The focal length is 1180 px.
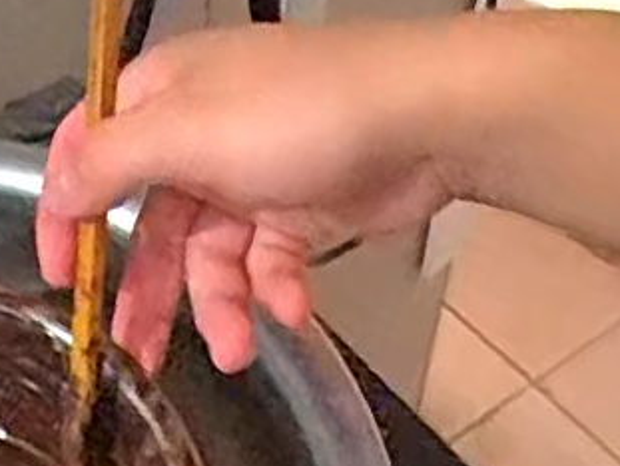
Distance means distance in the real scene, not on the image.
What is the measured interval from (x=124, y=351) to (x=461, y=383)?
1.36 meters

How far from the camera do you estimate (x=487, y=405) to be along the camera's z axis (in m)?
1.67

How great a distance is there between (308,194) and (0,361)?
0.13m

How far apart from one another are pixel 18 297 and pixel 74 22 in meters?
0.33

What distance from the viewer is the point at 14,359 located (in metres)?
0.36

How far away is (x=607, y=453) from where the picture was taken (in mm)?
1631

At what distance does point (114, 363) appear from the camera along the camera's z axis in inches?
13.52

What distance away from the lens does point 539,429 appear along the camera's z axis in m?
1.66

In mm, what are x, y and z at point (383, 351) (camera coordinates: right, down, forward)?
(103, 166, 1663)

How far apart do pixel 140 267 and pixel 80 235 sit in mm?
28

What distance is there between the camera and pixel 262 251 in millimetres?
337

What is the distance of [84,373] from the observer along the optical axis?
331mm

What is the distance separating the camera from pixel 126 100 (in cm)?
30.6

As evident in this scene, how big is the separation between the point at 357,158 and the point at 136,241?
9.2 cm

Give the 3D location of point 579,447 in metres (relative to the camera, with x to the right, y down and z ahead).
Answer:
(0.368, 0.294, 1.641)

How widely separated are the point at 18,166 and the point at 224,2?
34.3cm

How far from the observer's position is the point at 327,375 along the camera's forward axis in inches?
14.13

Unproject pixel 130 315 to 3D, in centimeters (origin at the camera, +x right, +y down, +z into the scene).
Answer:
(-5.3, 2.5, 34.8)
